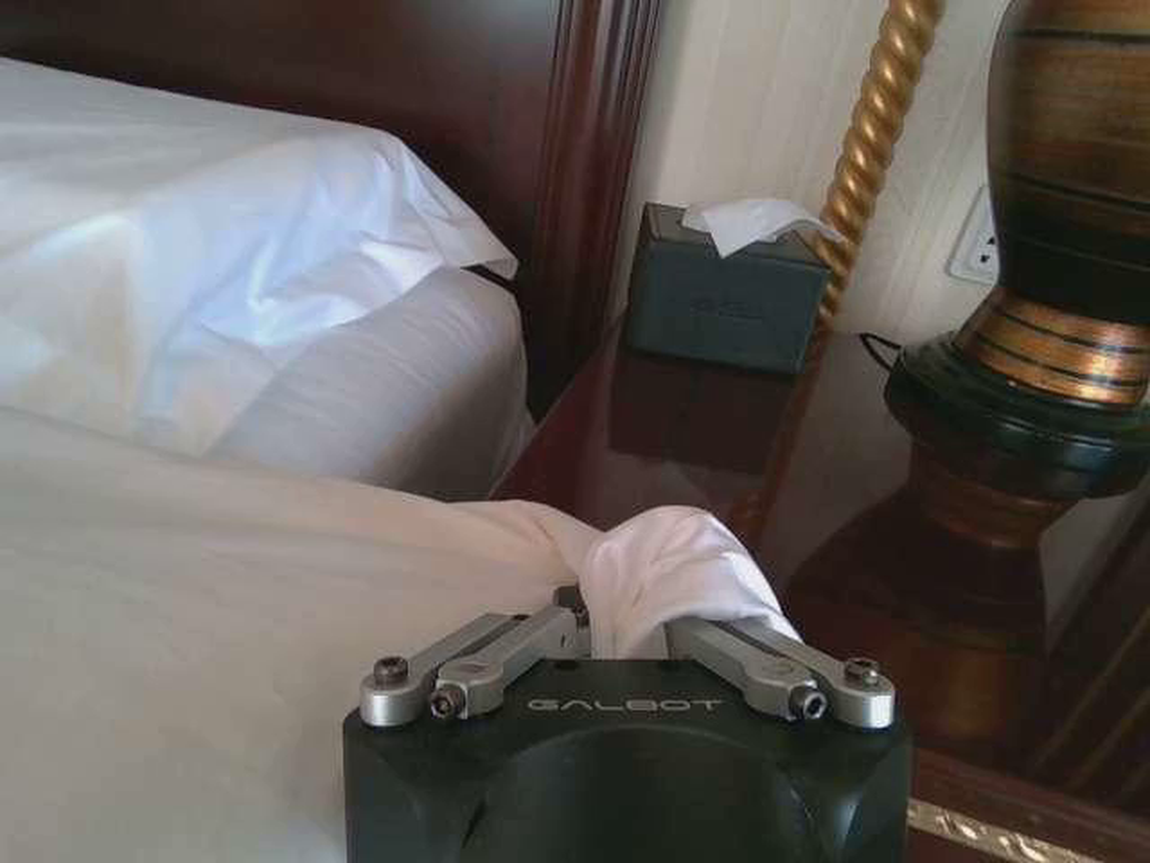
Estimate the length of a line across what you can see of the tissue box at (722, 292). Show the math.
Physical span ≈ 12.4 cm
Opposite edges: (630, 273), (817, 312)
Apparent span = √((817 - 630)² + (312 - 273)²) = 191 px
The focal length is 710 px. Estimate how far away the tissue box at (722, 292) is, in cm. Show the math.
Distance = focal length · physical span / apparent span = 710 · 12.4 / 191 = 46.1 cm
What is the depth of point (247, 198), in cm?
40.8
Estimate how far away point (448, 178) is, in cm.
69.8
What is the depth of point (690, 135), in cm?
66.6
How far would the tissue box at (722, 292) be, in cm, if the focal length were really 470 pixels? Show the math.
Distance = focal length · physical span / apparent span = 470 · 12.4 / 191 = 30.5 cm
